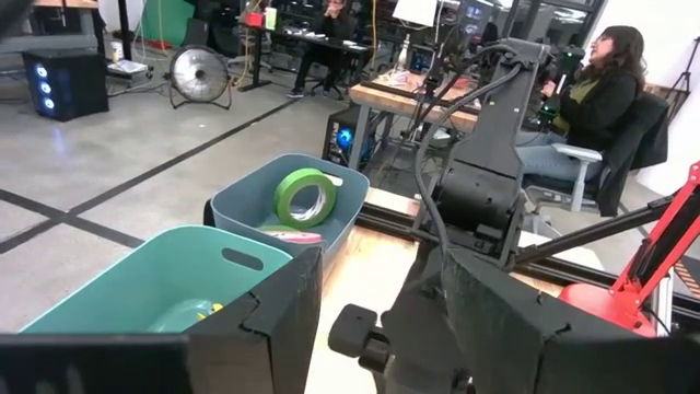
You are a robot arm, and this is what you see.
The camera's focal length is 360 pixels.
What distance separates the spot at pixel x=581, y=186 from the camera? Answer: ~1.87 m
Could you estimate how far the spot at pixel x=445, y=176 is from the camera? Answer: ~0.29 m
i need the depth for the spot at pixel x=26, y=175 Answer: ~2.06 m
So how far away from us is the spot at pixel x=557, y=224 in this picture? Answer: ~2.62 m
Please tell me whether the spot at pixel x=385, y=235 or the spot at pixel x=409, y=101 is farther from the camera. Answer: the spot at pixel x=409, y=101
